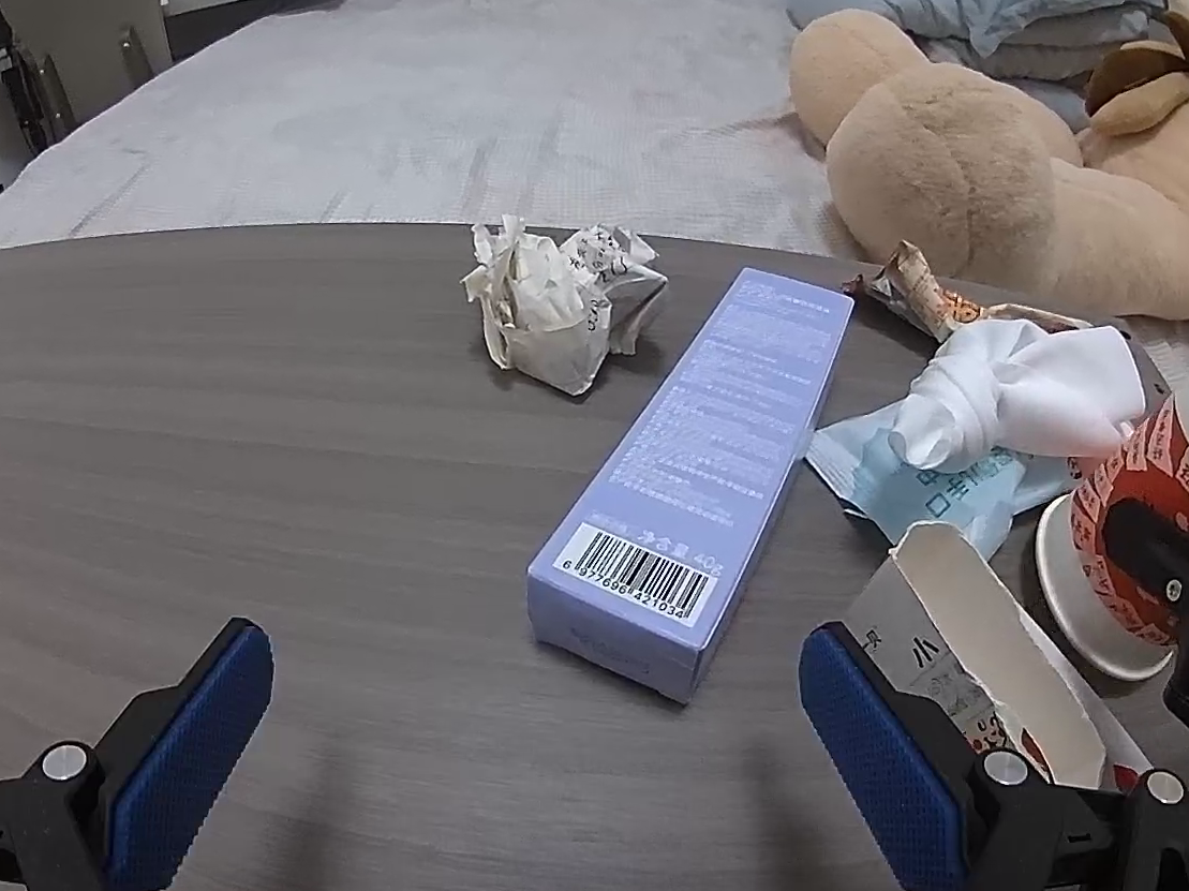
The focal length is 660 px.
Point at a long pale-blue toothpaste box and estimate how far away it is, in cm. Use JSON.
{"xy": [635, 582], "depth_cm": 14.1}
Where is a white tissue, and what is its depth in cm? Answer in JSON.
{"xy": [1022, 388], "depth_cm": 16.6}
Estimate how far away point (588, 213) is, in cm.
50.3
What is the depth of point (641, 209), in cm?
51.3
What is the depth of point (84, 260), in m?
0.308
